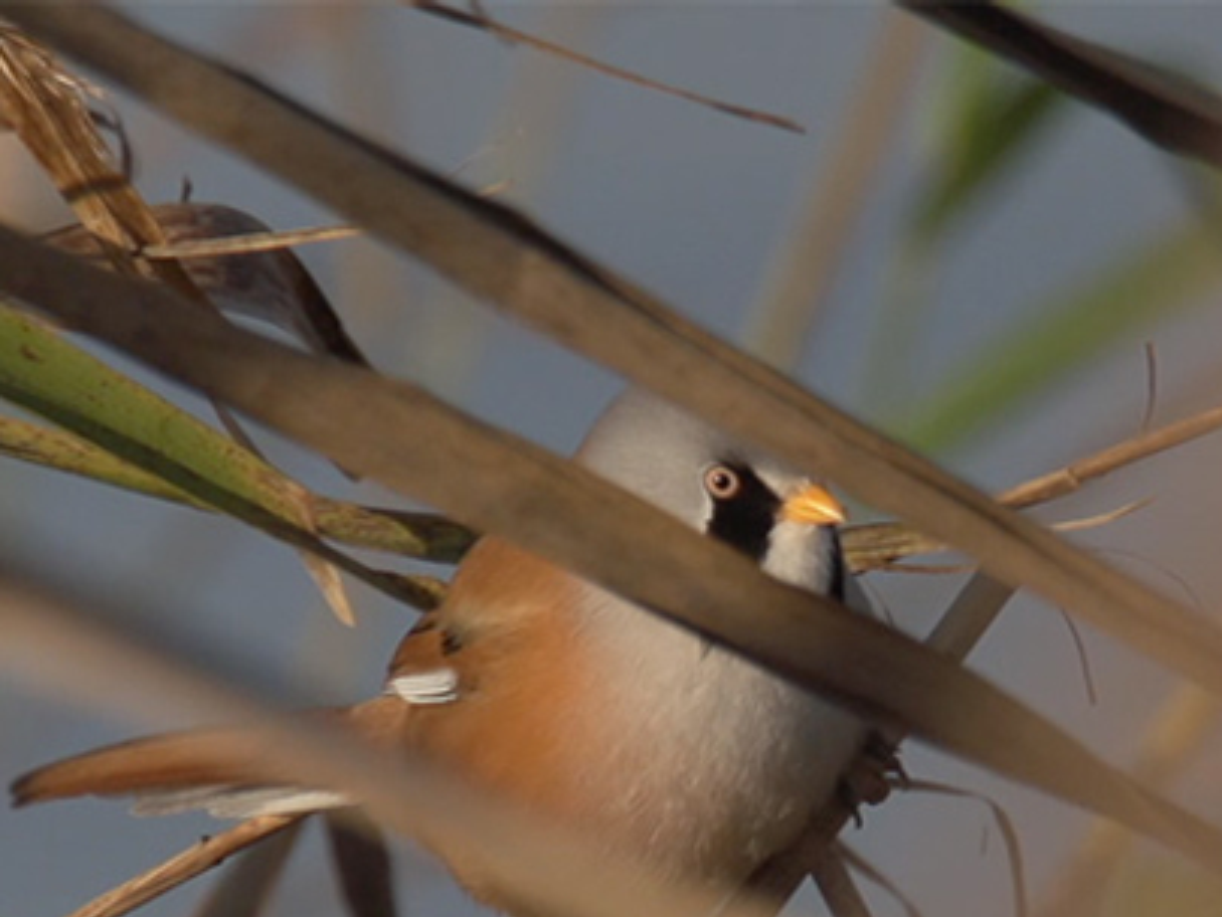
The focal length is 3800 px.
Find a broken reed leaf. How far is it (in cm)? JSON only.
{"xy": [236, 272], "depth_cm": 49.0}
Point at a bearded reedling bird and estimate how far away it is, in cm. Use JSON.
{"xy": [580, 704], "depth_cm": 60.3}
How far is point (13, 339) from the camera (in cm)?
43.1
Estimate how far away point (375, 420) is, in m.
0.328
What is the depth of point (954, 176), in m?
0.557
